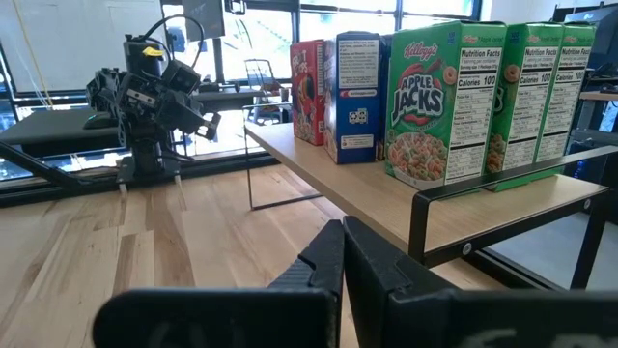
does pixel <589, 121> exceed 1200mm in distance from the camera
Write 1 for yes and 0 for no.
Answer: 1
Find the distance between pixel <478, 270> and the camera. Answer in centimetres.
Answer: 39.4cm
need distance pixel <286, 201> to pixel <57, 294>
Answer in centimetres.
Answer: 34.6cm
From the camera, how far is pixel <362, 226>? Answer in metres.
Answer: 0.094m
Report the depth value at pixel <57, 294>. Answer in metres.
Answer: 0.358m
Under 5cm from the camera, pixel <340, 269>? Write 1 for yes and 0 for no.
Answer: 0
